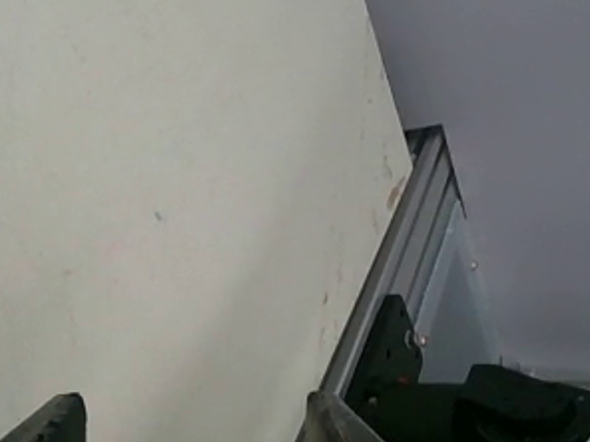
How much more depth does the surface at 435,154 have than the surface at 132,393?
=> The camera's distance to the surface at 435,154 is greater than its distance to the surface at 132,393 by 378 millimetres.
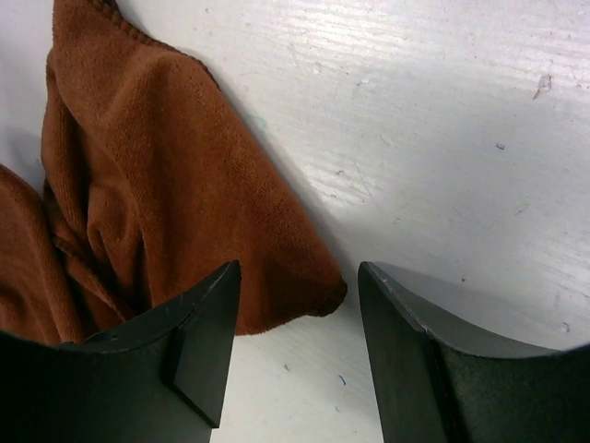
How much more depth does the surface at 505,133 have than the surface at 149,374?
=> The camera's distance to the surface at 505,133 is greater than its distance to the surface at 149,374 by 52 millimetres.
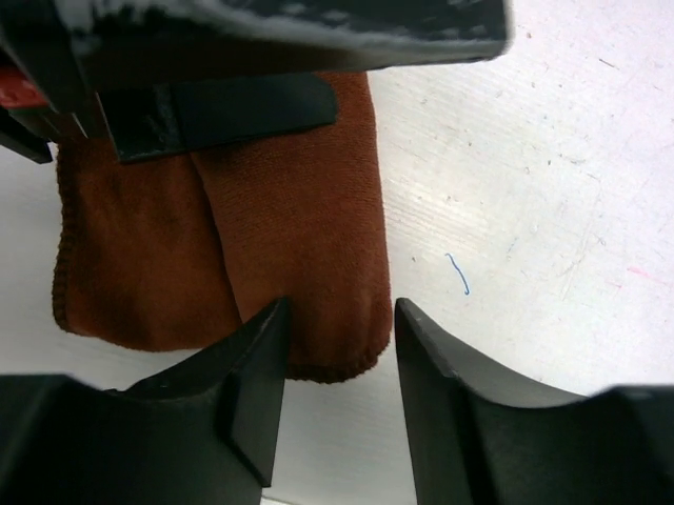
How much more depth does the surface at 324,370 have than the surface at 133,448?
=> The camera's distance to the surface at 324,370 is greater than its distance to the surface at 133,448 by 106 millimetres.
